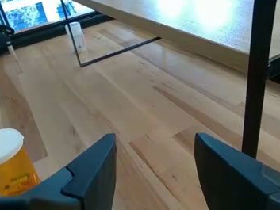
Right now, the orange bottle at pixel (x=3, y=158) is 17.0 cm from the gripper tips.
